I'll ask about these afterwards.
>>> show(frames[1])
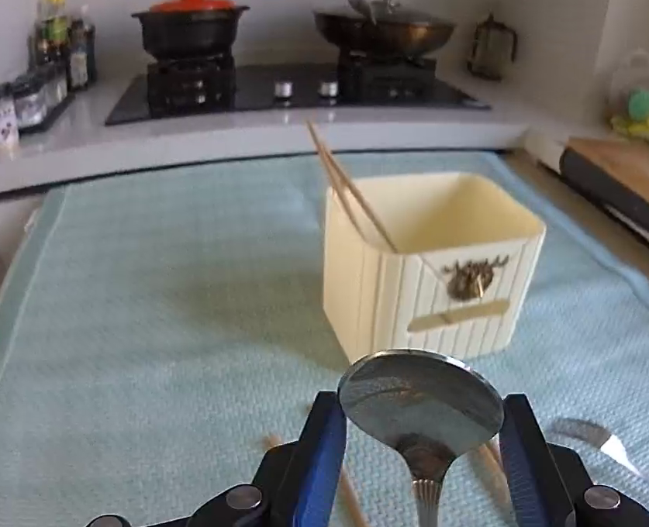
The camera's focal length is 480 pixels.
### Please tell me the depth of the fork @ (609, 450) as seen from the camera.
0.315 meters

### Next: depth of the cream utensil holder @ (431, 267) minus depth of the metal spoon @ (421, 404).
0.207 meters

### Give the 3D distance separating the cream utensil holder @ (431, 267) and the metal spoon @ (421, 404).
0.215 meters

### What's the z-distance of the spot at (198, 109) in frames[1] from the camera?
0.816 meters

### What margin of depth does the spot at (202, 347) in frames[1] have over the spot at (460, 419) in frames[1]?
0.297 meters

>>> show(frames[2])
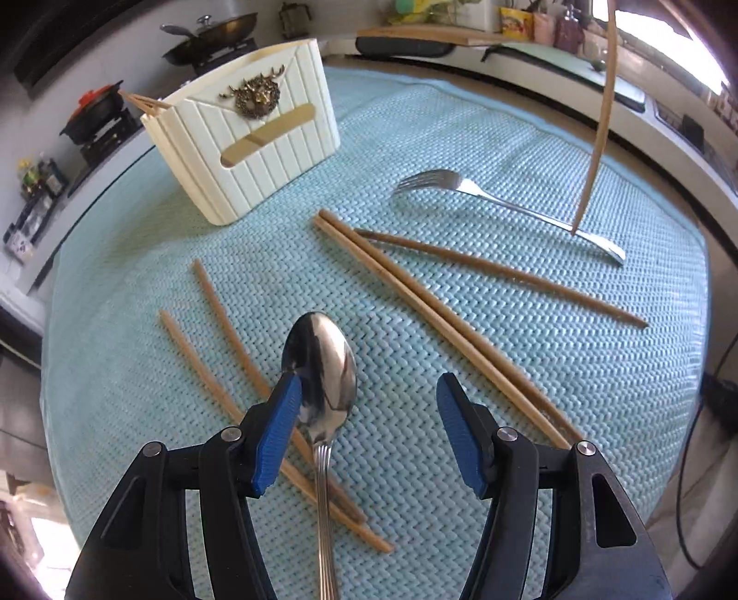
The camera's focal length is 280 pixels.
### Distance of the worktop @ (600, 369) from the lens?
0.127 meters

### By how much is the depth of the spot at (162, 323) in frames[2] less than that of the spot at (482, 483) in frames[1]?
0.111 meters

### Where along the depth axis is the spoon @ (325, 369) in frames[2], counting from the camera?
0.133 meters

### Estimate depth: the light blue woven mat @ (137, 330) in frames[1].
0.432 meters

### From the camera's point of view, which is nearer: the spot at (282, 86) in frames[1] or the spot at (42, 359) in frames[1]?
the spot at (42, 359) in frames[1]

